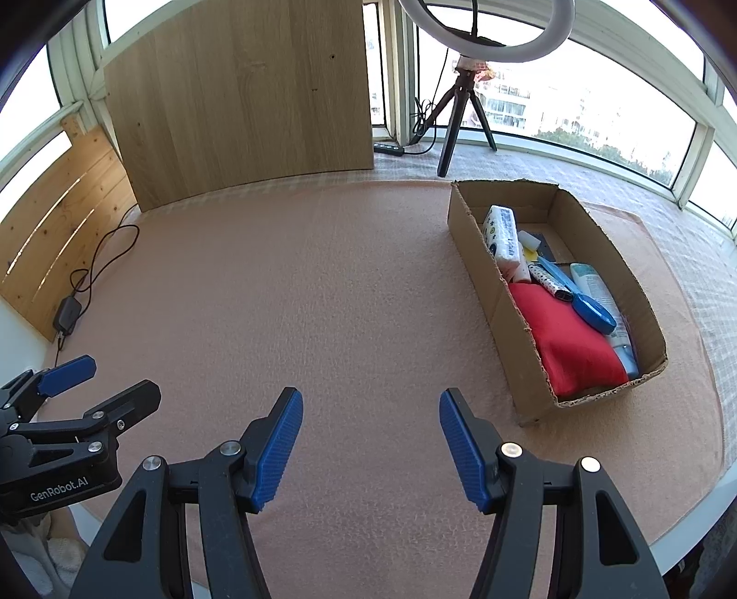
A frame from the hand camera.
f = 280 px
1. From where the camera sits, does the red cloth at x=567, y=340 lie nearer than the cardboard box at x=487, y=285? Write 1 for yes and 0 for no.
1
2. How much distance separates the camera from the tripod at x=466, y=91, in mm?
332 millimeters.
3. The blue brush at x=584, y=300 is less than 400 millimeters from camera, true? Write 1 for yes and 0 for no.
1
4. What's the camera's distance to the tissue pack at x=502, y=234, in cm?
23.8 centimeters.
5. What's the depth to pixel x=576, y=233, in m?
0.279 meters.
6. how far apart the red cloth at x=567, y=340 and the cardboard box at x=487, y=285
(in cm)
9.2 centimeters.
